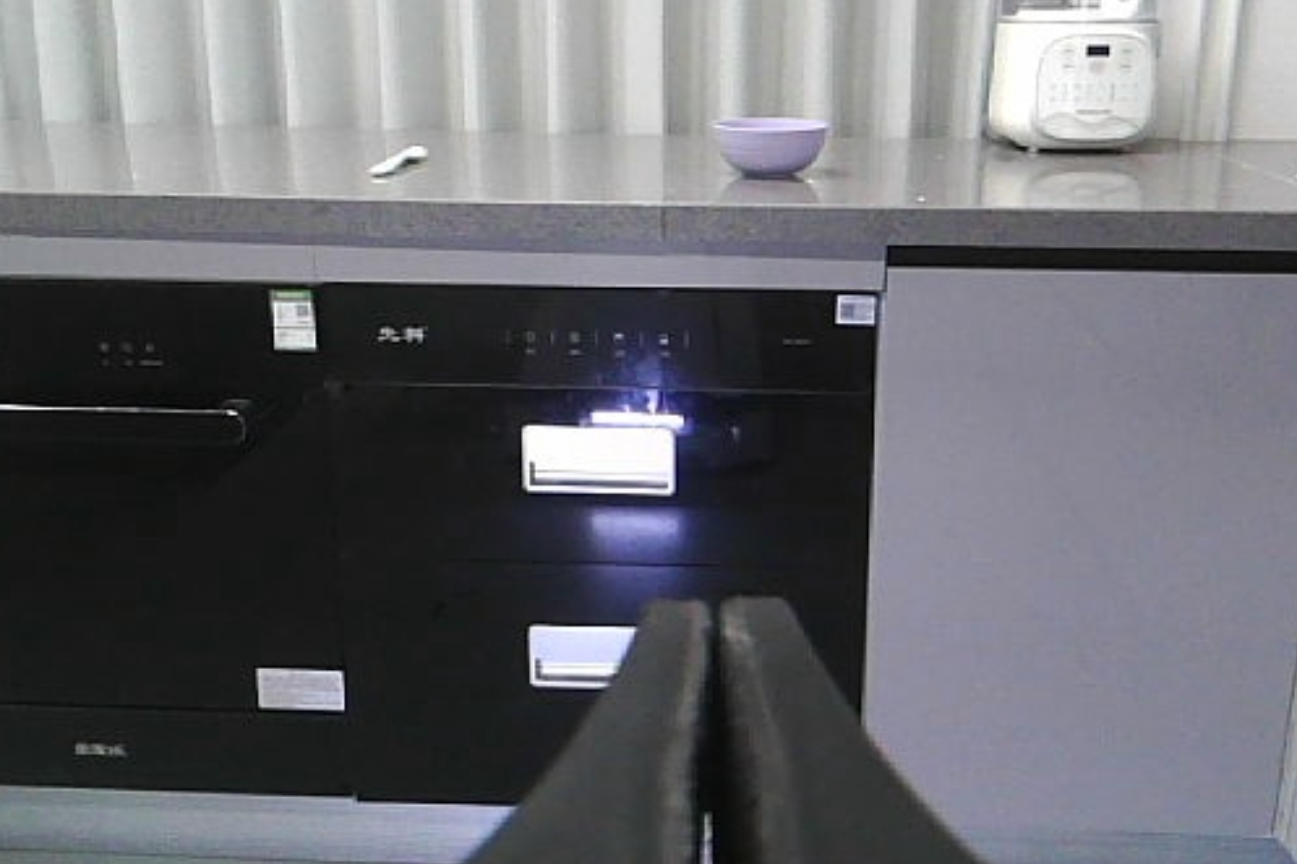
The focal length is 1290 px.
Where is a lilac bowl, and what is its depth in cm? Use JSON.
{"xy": [758, 144], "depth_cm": 141.6}
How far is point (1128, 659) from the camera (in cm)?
141.5
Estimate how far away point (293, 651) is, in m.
1.466
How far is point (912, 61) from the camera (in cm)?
183.7
